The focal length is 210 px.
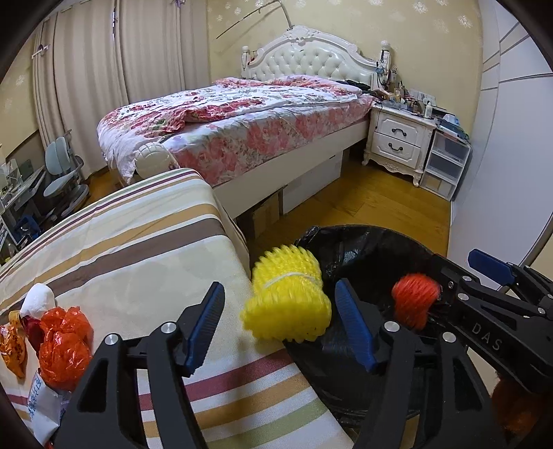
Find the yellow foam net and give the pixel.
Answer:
(286, 298)

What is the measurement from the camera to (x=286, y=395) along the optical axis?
0.099m

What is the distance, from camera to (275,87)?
53.93 inches

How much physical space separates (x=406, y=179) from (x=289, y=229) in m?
1.190

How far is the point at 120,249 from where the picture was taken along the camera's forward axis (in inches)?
7.10

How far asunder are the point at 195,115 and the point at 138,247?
52.2cm

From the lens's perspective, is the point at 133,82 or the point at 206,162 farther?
the point at 133,82

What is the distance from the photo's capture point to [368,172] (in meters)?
1.578

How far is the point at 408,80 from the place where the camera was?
1271mm

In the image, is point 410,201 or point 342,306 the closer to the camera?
point 342,306

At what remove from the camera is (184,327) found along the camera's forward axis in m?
0.075

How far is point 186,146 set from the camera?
0.511 metres

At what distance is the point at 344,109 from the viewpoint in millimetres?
1063

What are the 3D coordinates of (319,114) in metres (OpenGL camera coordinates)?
(0.195, 0.573, -0.907)

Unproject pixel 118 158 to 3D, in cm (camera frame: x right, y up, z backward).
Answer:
(-48.0, 21.9, -46.6)

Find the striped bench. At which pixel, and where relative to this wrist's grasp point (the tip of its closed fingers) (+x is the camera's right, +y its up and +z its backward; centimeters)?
[138,242], offset (-14.9, 2.4, -5.8)

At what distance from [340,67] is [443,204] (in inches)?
61.39

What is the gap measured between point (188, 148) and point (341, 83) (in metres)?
1.489

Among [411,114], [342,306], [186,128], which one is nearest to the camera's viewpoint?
[342,306]
